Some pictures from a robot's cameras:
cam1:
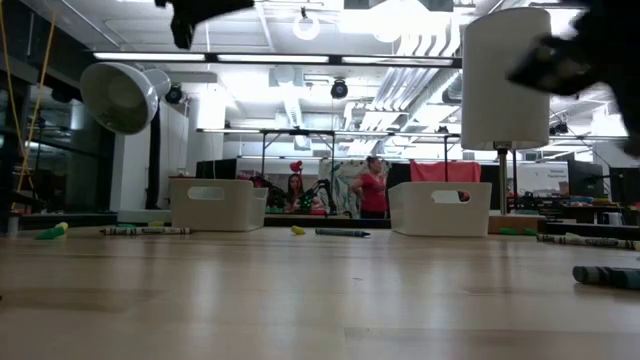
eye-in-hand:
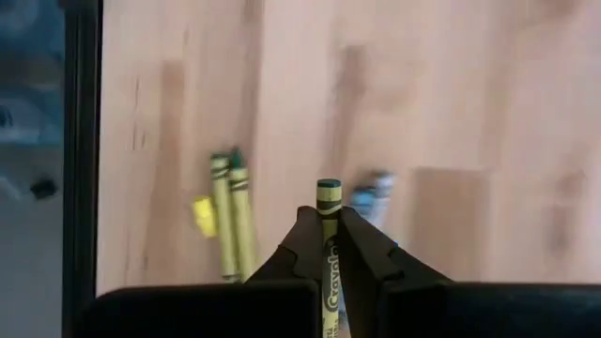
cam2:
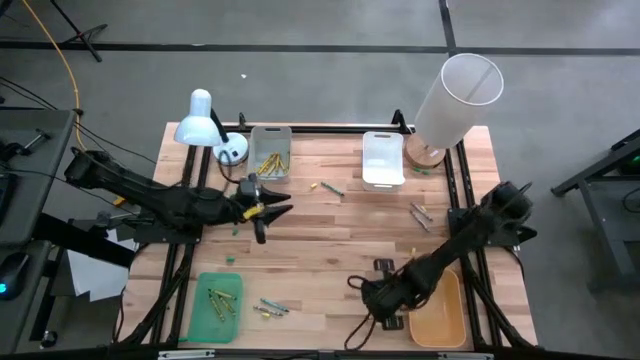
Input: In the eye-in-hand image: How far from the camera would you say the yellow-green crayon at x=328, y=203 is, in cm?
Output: approximately 9.9 cm
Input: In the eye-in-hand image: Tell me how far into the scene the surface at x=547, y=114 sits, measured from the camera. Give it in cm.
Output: approximately 15.6 cm
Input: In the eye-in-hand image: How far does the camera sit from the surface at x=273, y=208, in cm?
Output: approximately 17.0 cm
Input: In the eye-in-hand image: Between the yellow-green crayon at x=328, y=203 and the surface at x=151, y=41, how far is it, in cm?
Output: approximately 14.3 cm
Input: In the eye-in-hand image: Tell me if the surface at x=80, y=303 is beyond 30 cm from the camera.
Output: no
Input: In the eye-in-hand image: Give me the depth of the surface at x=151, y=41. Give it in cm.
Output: approximately 16.9 cm
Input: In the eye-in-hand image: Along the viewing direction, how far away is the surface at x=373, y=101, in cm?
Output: approximately 16.2 cm
